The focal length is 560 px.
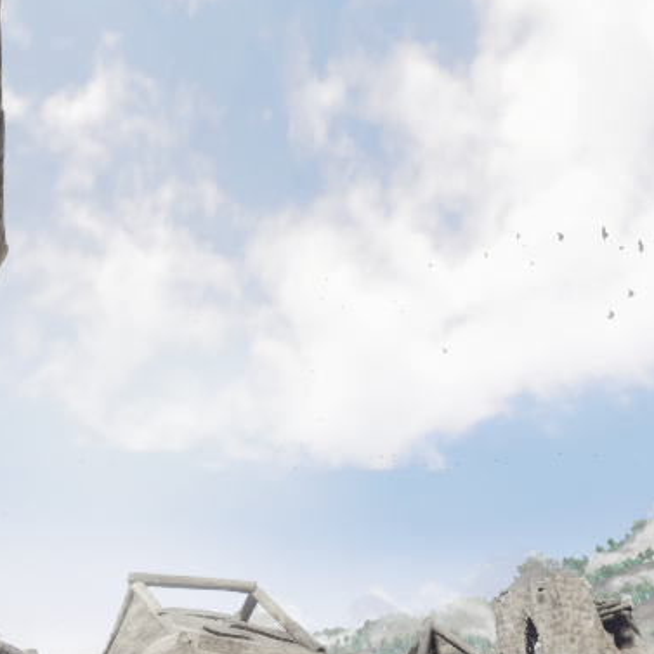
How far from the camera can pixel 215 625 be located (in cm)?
1654

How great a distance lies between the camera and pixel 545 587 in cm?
3000

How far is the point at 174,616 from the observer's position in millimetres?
16083

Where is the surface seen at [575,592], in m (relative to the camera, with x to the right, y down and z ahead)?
(12.70, 13.98, 29.38)

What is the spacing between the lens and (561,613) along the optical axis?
93.8 feet

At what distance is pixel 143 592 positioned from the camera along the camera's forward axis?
18.0 meters

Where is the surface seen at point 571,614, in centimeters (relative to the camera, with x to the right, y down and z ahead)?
(1220, 1476, 2851)

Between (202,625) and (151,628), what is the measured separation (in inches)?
97.8

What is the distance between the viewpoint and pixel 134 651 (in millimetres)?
17267

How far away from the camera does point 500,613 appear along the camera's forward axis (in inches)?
1293

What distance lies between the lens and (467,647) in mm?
23191

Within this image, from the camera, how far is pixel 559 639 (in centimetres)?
2817

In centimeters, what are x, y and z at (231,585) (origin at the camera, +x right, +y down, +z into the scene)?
(-382, 1014, 2060)
